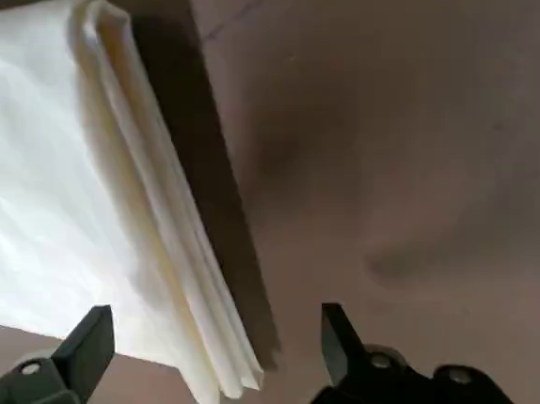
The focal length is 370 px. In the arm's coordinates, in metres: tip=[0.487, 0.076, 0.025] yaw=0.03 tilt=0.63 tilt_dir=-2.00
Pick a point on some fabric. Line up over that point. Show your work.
Fabric: at (68, 215)
Where the gripper would land: (238, 261)
Error right in the picture ≈ -0.075 m
Error up in the picture ≈ 0.025 m
Picture right, in the arm's axes = (cos(yaw), sin(yaw)) = (cos(0.03), sin(0.03)) = (1.000, 0.030)
Picture up, in the arm's axes = (-sin(yaw), cos(yaw)) = (-0.030, 1.000)
Move = error right × picture right + error up × picture up = -0.075 × (1.000, 0.030) + 0.025 × (-0.030, 1.000) = (-0.076, 0.023) m
Target = tip + move = (0.487, 0.076) + (-0.076, 0.023) = (0.411, 0.099) m
Distance to move = √((-0.076)² + 0.023²) = 0.079 m
Lined up to begin with (within 0.02 m)? 0.079 ≥ 0.02, so no
